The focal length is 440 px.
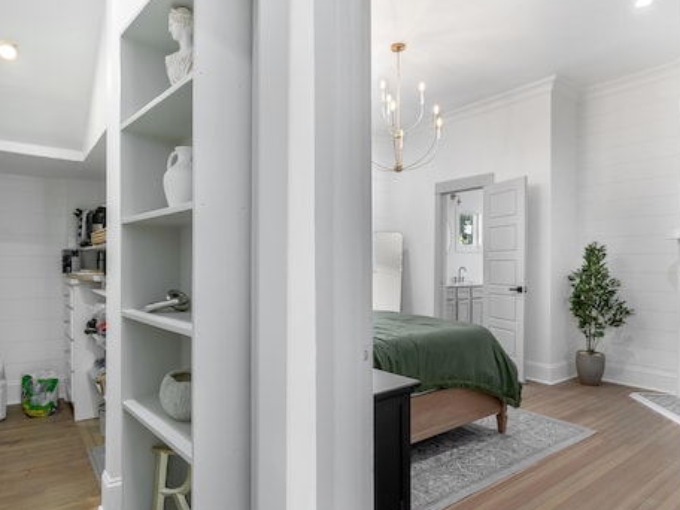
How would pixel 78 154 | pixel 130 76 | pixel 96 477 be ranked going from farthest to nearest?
1. pixel 78 154
2. pixel 96 477
3. pixel 130 76

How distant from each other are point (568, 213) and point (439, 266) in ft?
4.88

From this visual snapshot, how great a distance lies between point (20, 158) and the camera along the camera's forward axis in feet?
10.3

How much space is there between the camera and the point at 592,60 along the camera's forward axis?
4.21 m

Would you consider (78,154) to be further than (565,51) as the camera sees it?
No

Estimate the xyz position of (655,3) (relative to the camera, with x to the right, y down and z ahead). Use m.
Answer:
(2.19, -1.75, 3.34)

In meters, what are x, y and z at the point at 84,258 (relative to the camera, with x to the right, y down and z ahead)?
(-2.21, 0.03, 3.67)

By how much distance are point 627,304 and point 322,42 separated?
4485mm

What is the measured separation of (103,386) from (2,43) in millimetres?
2230

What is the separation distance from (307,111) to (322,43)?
177 millimetres

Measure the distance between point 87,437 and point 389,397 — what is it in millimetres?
2455

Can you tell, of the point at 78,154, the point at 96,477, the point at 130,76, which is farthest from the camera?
the point at 78,154

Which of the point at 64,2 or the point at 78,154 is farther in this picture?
the point at 78,154

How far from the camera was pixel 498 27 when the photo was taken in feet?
11.8

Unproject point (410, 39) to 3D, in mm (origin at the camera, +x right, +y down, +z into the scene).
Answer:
(557, -1732, 3685)

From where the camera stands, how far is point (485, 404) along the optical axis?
311 centimetres

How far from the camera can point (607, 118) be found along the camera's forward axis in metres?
4.73

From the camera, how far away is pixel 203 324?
43.0 inches

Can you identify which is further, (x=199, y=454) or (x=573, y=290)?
(x=573, y=290)

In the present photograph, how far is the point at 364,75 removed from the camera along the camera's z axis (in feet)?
4.00

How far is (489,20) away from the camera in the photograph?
3.46 m

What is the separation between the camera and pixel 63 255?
3.86m

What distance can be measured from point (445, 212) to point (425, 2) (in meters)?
2.85
